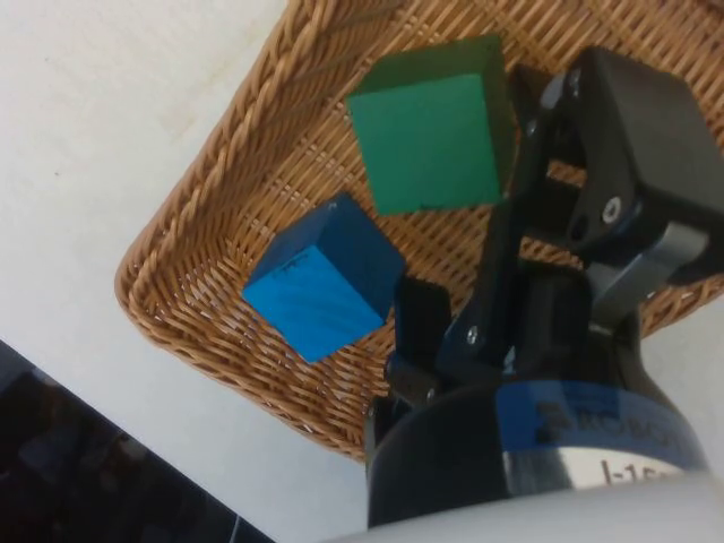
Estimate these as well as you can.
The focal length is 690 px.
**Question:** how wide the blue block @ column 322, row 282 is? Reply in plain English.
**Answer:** For the blue block @ column 322, row 282, the width is 6.8 centimeters.

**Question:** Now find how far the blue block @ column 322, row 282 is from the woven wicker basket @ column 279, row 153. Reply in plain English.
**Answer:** The direct distance between the woven wicker basket @ column 279, row 153 and the blue block @ column 322, row 282 works out to 6.7 centimeters.

